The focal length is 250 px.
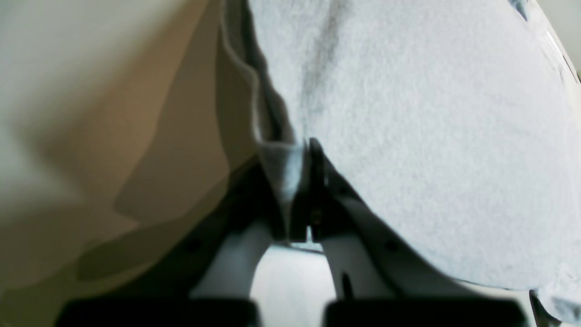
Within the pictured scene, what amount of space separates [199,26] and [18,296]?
0.14 meters

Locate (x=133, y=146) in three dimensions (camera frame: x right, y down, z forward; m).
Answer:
(-0.072, -0.009, 0.109)

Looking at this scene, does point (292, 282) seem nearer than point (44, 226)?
No

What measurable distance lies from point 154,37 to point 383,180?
6.24 inches

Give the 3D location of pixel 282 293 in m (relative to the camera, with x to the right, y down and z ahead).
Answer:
(-0.007, 0.068, 0.132)

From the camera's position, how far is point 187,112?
0.400ft

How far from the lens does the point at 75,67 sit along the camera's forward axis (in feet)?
0.34

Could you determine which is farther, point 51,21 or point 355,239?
point 51,21

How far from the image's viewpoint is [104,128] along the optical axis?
0.11m

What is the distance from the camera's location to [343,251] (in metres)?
0.08

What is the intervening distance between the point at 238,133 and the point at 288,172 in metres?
0.04

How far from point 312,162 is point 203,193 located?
5.6cm

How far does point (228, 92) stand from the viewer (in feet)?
0.42

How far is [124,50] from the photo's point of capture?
114mm

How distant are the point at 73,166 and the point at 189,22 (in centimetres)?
9.0

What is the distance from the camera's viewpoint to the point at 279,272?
133 mm

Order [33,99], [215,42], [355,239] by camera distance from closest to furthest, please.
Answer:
1. [355,239]
2. [33,99]
3. [215,42]

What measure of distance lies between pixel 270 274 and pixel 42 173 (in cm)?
10.7

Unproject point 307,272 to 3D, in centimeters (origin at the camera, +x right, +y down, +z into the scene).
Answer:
(0.7, 6.1, 14.1)

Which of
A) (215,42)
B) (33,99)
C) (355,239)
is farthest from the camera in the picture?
(215,42)

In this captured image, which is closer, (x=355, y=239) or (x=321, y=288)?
(x=355, y=239)

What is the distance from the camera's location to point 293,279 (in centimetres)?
13.6

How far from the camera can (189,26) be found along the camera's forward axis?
0.427 ft
